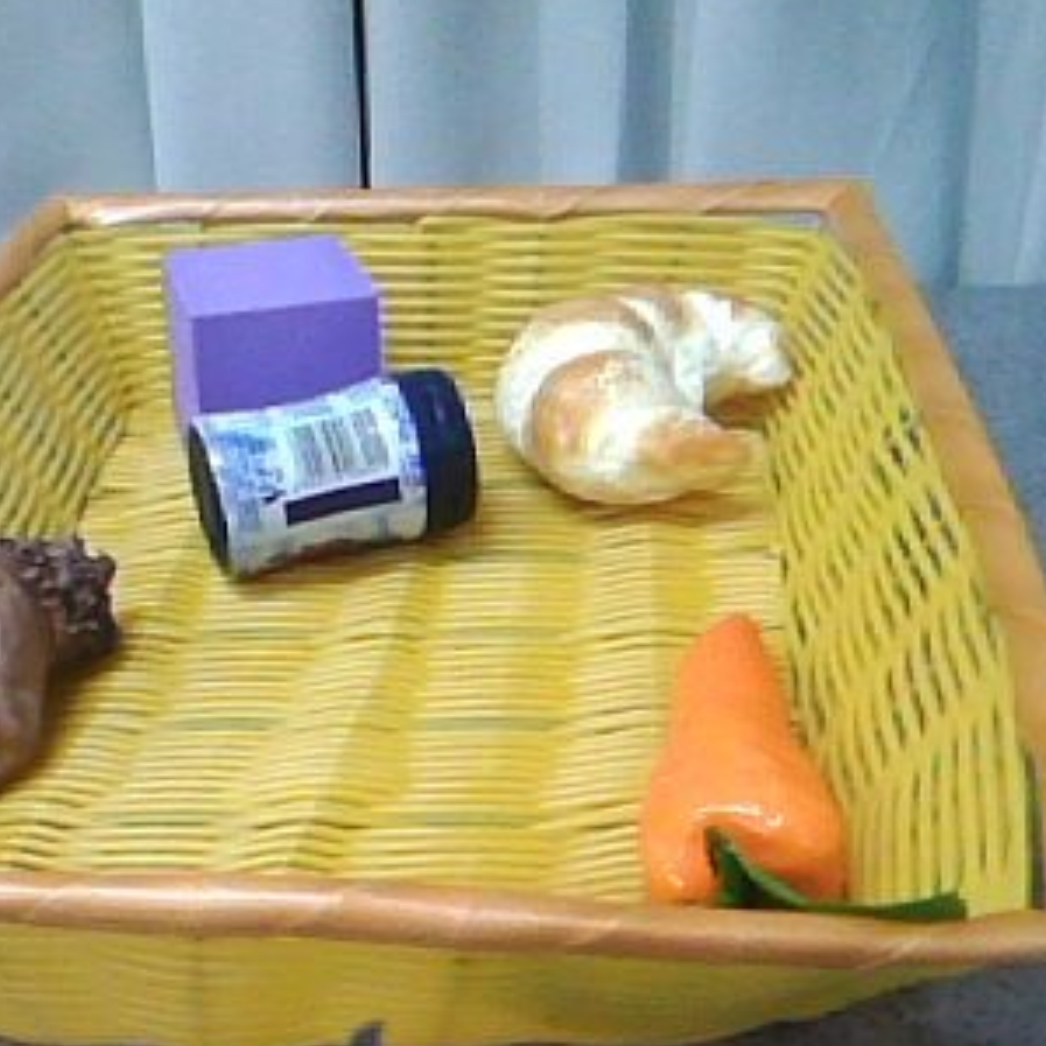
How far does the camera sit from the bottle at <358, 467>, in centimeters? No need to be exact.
49 centimeters
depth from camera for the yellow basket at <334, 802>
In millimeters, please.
411 millimeters
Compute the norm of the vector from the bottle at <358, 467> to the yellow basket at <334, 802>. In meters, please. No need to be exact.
0.12 meters
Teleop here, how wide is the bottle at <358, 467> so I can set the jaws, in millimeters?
44 millimeters
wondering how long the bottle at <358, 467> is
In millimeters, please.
80 millimeters
